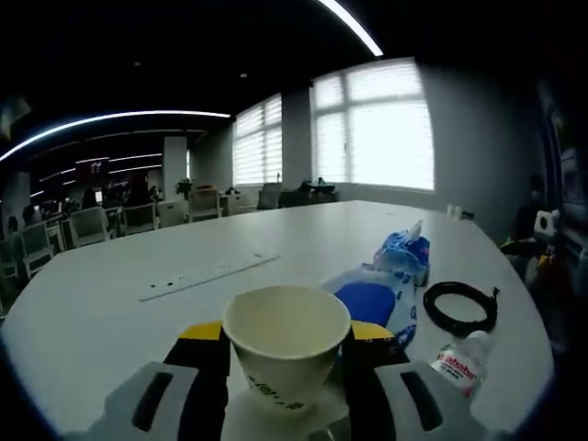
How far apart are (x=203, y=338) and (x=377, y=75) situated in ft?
9.499

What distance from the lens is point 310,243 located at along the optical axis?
0.507 metres

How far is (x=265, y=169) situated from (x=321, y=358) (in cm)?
369.8

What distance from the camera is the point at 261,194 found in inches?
109.82

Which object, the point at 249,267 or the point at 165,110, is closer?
the point at 249,267

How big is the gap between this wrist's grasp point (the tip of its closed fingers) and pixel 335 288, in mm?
138

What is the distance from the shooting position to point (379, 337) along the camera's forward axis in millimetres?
80

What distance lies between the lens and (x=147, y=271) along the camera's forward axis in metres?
0.323

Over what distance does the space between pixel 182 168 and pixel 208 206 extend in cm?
266.4

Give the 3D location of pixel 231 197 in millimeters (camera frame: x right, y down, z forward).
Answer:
(-930, -564, 2987)

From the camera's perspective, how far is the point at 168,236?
592mm

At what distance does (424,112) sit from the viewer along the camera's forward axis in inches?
58.12

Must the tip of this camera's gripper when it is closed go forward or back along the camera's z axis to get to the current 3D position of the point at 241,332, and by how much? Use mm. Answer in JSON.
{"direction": "back", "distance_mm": 38}

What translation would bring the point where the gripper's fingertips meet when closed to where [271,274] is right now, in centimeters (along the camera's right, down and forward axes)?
(-3.1, 2.3, 21.3)

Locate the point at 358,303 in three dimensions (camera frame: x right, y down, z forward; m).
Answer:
(0.081, 0.085, 0.211)

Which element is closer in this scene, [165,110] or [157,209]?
[157,209]

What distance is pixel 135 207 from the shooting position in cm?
180.5

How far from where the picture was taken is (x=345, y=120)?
223.0 cm

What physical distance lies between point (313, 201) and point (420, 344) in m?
2.261

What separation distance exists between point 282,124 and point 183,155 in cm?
300.3

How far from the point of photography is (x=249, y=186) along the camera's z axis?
3.894 meters

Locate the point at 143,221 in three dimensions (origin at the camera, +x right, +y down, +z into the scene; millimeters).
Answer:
(-1854, -134, 1958)

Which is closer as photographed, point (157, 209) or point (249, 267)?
point (249, 267)

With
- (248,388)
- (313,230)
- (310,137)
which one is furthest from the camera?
(310,137)

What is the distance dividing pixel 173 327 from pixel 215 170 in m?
5.221

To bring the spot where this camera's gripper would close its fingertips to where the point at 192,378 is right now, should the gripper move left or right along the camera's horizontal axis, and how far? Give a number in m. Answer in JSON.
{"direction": "left", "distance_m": 0.033}

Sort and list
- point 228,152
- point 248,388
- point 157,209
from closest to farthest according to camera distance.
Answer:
1. point 248,388
2. point 157,209
3. point 228,152
